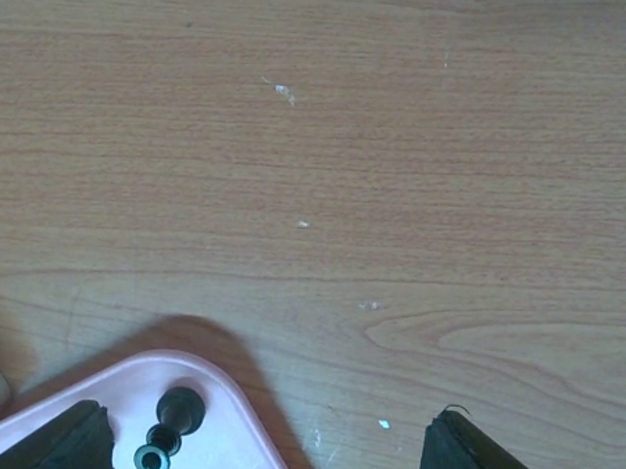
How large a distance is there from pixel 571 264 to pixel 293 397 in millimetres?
111

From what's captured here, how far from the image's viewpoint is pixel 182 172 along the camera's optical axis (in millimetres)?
196

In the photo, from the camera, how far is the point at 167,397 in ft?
0.670

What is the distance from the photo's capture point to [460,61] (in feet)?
0.601

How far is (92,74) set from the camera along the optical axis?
191mm

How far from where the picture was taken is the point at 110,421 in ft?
0.702

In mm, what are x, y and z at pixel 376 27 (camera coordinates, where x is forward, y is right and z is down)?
(182, 21, -68)

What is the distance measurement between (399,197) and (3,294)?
0.526 ft

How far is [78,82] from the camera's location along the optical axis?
191 millimetres

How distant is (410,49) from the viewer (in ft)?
0.601

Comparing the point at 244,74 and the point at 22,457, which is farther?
the point at 244,74

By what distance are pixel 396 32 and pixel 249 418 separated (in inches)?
5.66

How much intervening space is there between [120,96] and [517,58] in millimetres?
136

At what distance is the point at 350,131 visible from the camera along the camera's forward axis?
19.0cm

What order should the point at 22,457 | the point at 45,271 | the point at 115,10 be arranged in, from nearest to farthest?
the point at 22,457 < the point at 115,10 < the point at 45,271

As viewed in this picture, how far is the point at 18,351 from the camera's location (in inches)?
8.43

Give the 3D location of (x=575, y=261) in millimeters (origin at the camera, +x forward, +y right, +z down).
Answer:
(194, 90, 9)

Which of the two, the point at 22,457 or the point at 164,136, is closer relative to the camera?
the point at 22,457

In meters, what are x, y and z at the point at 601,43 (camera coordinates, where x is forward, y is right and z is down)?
(0.180, 0.091, -0.060)

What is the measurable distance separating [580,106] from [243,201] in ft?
0.382

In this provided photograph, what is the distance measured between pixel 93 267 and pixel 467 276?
0.458 feet

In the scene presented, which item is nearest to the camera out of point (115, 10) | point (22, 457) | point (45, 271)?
point (22, 457)

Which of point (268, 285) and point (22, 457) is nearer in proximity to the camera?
point (22, 457)
